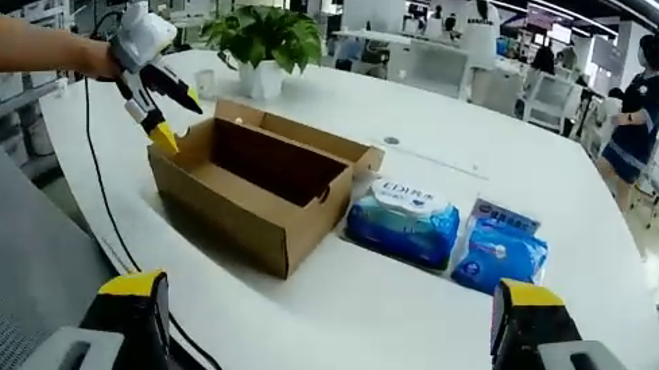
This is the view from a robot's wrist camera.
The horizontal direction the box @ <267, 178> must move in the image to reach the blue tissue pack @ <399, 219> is right.
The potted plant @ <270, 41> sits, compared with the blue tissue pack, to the left in the photo.
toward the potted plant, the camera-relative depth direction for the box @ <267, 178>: farther
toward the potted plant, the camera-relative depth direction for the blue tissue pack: farther
